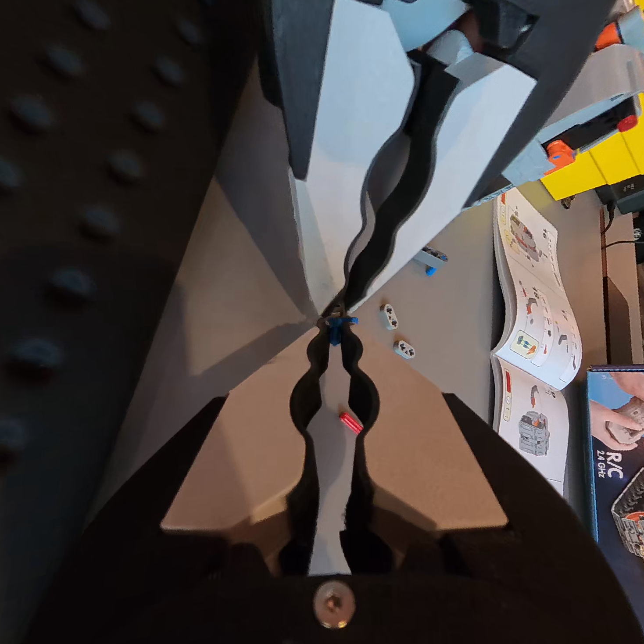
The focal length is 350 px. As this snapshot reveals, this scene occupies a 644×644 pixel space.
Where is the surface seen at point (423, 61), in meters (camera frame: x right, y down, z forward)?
(0.033, -0.081, 0.120)

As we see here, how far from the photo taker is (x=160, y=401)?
13.0cm

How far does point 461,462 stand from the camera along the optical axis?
0.07m

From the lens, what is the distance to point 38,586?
8.6cm

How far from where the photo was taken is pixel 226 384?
0.477 feet

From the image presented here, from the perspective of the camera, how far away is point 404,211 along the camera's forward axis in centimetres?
12.8

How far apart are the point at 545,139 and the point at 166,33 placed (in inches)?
7.56

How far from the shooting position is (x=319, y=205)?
0.12 m

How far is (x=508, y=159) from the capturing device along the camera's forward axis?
0.12m

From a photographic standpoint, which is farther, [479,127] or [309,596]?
[479,127]

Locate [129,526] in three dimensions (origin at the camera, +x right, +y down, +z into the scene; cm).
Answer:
(-3.5, 3.8, 6.3)

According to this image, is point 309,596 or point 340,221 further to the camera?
point 340,221

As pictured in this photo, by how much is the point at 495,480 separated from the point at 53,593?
0.261ft

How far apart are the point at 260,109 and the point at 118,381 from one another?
0.15 metres

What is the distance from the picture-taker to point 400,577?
0.159ft

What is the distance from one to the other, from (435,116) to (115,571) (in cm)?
13.2

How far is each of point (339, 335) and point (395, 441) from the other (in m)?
0.07

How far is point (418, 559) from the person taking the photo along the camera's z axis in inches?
2.11

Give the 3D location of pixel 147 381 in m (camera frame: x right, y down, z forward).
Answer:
(-0.062, 0.023, 0.129)

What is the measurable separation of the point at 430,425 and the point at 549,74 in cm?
10.7
